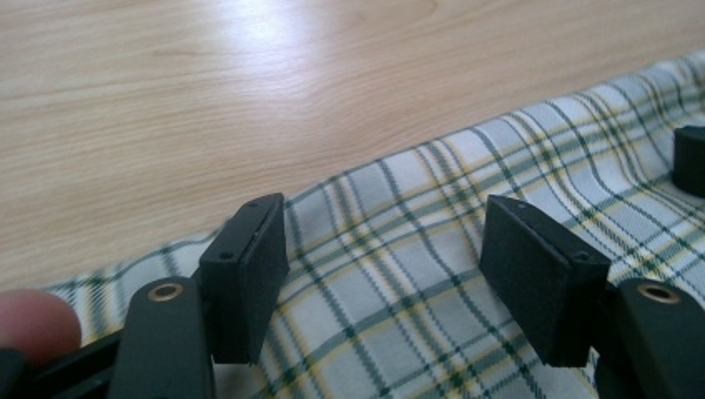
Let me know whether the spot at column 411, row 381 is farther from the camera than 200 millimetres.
No.
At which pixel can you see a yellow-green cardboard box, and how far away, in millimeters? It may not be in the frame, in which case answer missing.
missing
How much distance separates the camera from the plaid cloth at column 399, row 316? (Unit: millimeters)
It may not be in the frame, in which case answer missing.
98 millimetres.
